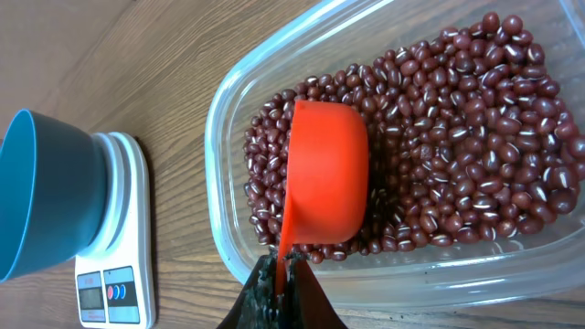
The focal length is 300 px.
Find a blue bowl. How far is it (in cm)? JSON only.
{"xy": [51, 155], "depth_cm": 25.7}
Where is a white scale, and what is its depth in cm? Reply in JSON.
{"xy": [114, 284], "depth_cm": 31.0}
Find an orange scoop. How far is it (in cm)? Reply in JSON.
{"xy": [327, 143], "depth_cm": 10.7}
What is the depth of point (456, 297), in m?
0.144
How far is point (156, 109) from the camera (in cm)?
34.6
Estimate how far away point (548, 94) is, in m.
0.104
